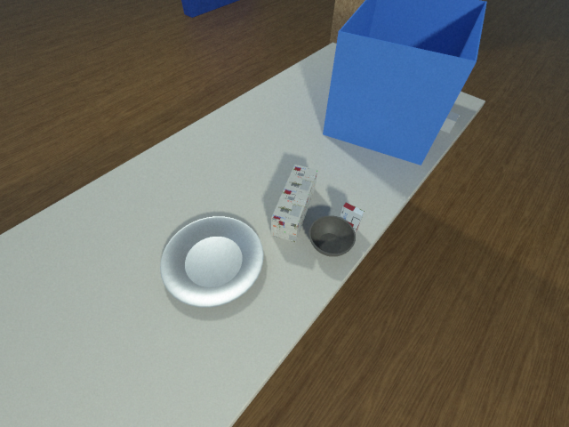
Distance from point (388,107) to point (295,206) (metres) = 0.316
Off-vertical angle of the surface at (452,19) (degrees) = 0
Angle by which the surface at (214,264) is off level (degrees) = 0
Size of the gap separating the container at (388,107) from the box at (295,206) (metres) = 0.187
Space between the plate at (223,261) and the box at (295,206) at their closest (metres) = 0.028
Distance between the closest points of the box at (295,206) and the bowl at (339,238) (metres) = 0.020
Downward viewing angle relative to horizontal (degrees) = 53
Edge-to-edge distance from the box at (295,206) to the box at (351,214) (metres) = 0.069
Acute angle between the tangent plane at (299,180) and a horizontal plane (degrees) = 0
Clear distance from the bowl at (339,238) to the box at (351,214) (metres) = 0.006
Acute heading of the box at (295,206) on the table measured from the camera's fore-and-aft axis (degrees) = 16
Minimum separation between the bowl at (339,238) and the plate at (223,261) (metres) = 0.090
